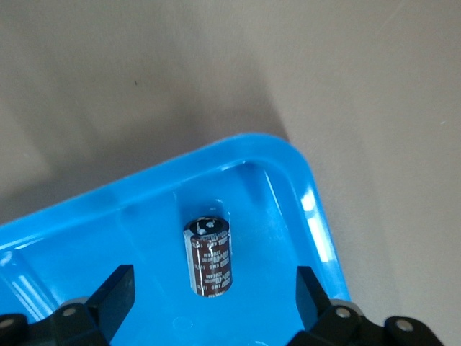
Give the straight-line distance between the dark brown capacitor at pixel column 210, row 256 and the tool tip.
16 millimeters
